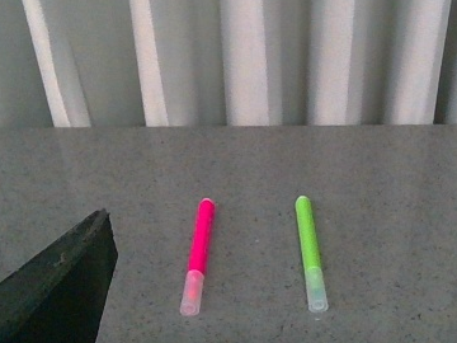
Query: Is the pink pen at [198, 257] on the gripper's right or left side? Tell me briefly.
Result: Left, that's it.
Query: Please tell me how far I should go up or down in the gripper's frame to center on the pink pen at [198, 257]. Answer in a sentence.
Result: Shift 26.6 centimeters down to line up.
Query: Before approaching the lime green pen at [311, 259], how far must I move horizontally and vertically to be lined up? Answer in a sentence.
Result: Translate 2.7 centimeters right and 26.4 centimeters down.
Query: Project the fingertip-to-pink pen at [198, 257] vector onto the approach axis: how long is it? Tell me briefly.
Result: Still 25.0 centimeters.
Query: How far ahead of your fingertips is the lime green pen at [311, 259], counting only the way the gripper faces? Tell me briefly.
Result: 24.6 centimeters along the approach axis.
